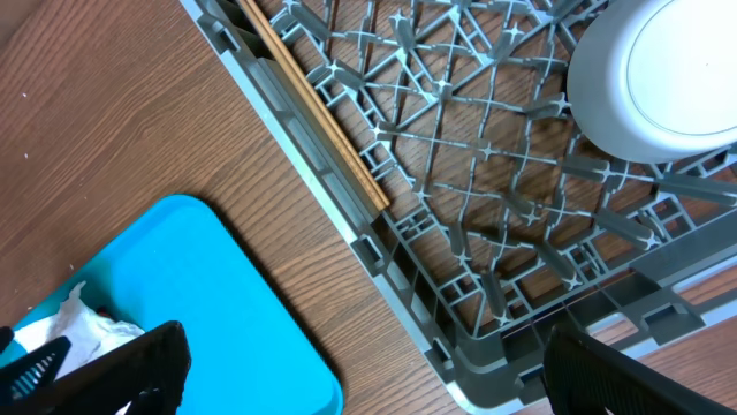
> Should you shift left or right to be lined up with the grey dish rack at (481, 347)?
right
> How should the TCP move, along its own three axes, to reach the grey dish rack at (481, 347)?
right: 0.103 m; down: 0.181 m; forward: 0.178 m
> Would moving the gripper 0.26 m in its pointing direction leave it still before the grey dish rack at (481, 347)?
no
